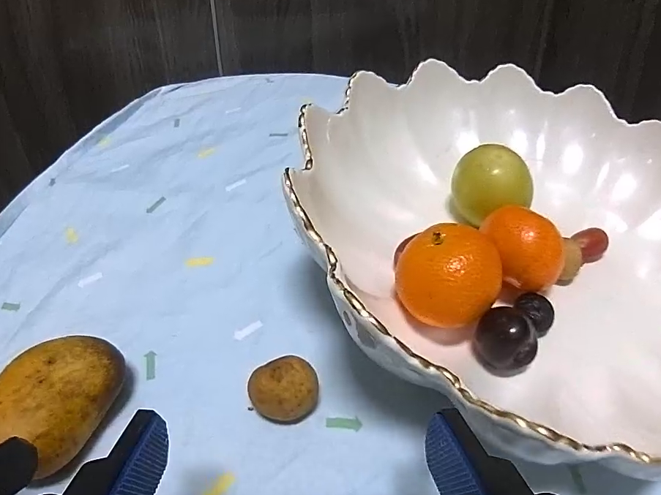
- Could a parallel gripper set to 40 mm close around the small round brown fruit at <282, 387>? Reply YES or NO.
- YES
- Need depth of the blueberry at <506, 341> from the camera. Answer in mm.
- 165 mm
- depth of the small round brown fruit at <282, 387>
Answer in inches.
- 6.6 in
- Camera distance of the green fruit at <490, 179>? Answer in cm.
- 21.5 cm
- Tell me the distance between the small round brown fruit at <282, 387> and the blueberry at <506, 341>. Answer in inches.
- 3.5 in
